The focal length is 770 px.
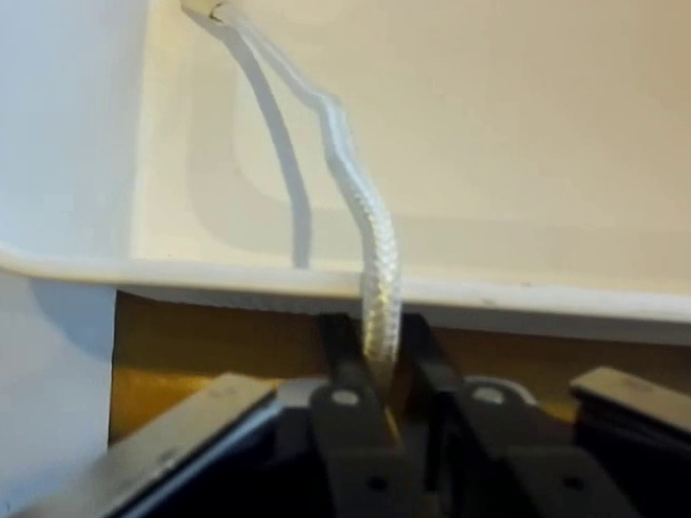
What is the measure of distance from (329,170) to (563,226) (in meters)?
0.099

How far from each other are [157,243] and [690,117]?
0.227 m

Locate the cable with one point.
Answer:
(345, 145)

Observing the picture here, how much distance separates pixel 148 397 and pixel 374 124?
0.487ft

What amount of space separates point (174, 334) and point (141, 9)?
136mm

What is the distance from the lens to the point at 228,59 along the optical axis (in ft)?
1.086

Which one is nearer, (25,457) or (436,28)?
(25,457)

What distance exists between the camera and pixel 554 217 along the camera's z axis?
0.331 m

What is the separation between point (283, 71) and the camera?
328 mm

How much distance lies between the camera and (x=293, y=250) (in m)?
0.321

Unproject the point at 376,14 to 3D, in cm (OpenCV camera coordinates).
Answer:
(1.2, -10.5, 33.8)

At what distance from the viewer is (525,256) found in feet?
1.075

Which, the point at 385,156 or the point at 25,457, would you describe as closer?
the point at 25,457

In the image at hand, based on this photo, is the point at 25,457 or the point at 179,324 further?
the point at 179,324

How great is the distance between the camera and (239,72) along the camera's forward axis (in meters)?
0.331

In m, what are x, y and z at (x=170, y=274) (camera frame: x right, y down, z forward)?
(-0.040, 0.003, 0.170)

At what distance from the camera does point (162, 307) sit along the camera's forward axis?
1.013 feet

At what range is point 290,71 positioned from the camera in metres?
0.328
